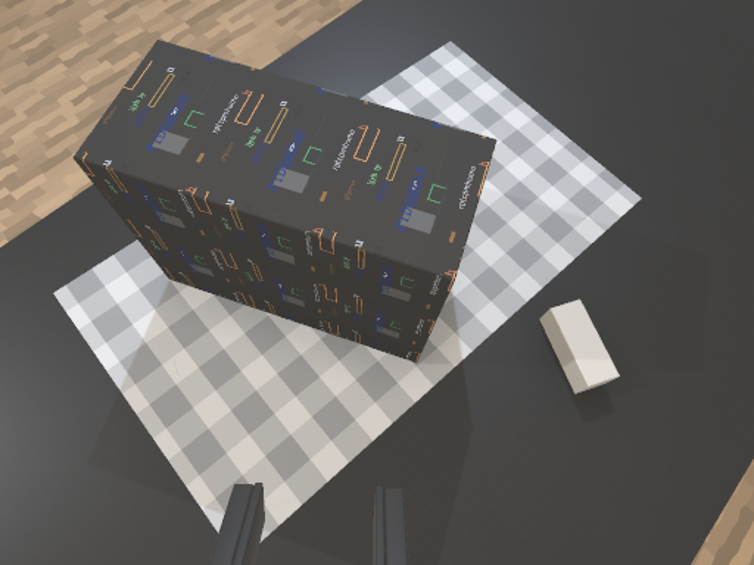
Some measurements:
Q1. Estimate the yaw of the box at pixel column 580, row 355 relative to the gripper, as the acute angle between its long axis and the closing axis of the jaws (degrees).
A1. 70

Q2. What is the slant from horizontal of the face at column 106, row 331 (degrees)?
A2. 0

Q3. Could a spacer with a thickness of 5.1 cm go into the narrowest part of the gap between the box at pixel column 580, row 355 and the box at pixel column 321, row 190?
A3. yes

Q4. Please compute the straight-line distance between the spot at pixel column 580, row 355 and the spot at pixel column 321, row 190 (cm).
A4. 25.8

